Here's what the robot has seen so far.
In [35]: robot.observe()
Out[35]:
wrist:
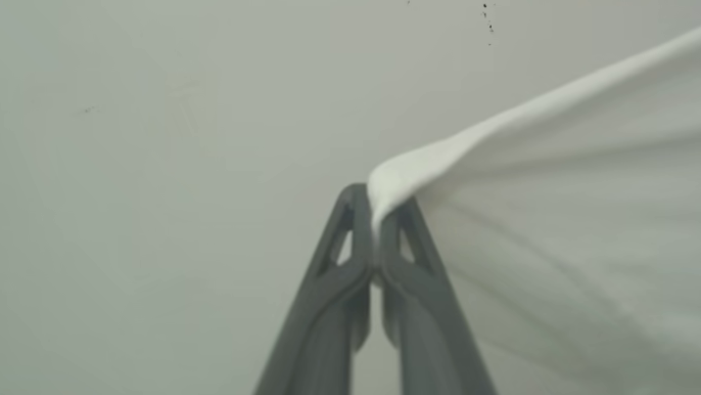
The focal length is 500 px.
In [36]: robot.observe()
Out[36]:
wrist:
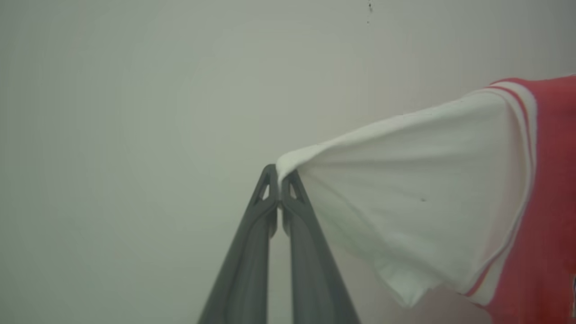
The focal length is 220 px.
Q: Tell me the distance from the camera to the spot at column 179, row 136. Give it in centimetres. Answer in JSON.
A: {"value_cm": 38.4}
